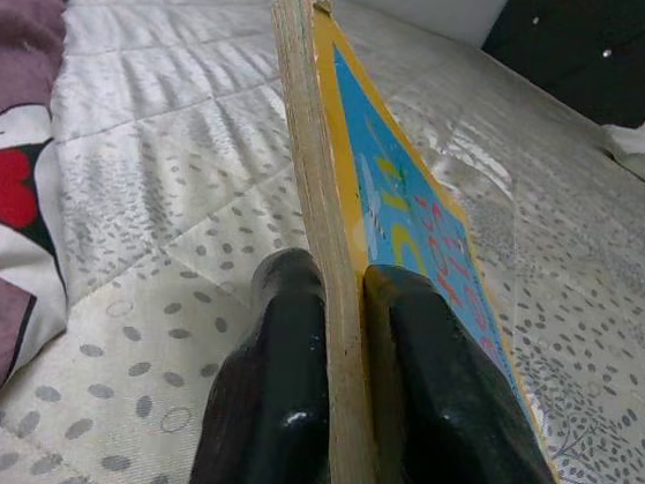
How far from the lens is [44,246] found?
168 millimetres

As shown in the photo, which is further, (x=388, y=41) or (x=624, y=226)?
(x=388, y=41)

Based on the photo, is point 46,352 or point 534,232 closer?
point 46,352

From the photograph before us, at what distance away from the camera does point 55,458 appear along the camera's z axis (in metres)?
0.123

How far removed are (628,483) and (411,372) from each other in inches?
8.00

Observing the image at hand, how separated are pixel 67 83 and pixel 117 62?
66mm

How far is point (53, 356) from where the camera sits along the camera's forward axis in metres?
0.146

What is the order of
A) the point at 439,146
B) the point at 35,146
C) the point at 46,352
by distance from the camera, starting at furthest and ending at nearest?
the point at 439,146 → the point at 35,146 → the point at 46,352

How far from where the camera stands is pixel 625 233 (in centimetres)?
49.0

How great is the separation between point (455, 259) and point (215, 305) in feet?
0.399

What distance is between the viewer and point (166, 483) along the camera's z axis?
130mm

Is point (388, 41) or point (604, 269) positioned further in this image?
point (388, 41)

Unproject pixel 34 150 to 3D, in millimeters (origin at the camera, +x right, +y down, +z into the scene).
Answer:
(-125, -39, 198)

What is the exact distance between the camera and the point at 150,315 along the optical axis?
0.576 feet

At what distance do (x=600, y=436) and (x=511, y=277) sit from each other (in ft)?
0.382

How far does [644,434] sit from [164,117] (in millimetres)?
332

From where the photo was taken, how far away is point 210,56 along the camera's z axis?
1.466 ft

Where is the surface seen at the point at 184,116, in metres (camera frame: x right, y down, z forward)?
(-0.097, -0.088, 0.326)

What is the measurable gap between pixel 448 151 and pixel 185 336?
38.7 centimetres

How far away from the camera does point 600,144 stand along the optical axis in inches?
33.54

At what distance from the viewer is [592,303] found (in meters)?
0.329

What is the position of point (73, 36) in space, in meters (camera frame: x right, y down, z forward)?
(-0.196, -0.162, 0.363)

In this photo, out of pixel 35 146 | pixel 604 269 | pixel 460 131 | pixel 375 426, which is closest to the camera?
pixel 375 426
